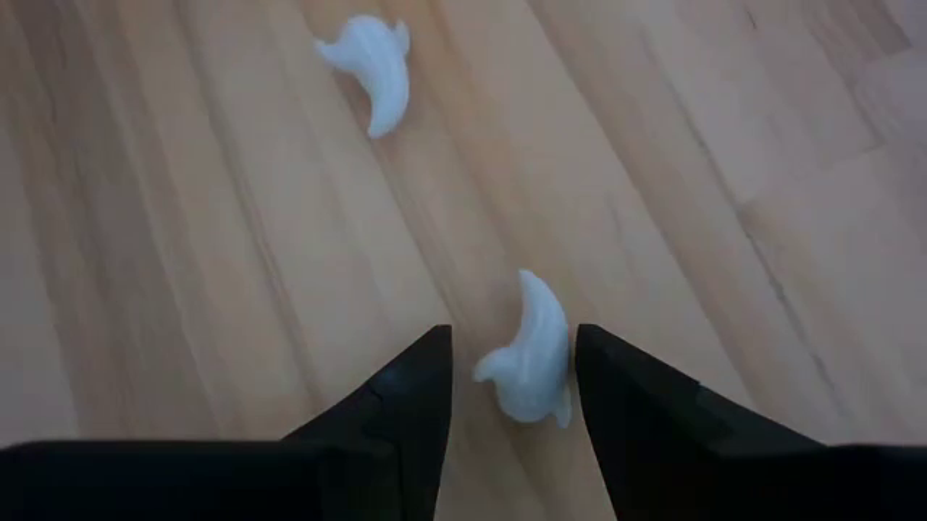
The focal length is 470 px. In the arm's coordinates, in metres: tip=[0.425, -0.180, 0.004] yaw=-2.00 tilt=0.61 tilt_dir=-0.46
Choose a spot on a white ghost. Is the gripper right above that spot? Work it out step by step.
White ghost: at (532, 355)
Spot straight below the gripper: (514, 342)
Error right in the picture ≈ 0.003 m
Error up in the picture ≈ -0.003 m
Picture right, in the arm's axes = (cos(yaw), sin(yaw)) = (cos(-2.00), sin(-2.00)) = (-0.416, -0.909)
Picture up, in the arm's axes = (-sin(yaw), cos(yaw)) = (0.909, -0.416)
Move = error right · picture right + error up · picture up = 0.003 · (-0.416, -0.909) + (-0.003) · (0.909, -0.416) = (-0.004, -0.001) m
Target = tip + move = (0.425, -0.180) + (-0.004, -0.001) = (0.421, -0.181) m
Length of the move = √((-0.004)² + (-0.001)²) = 0.004 m
Lined up (within 0.02 m)? 0.004 < 0.02, so yes
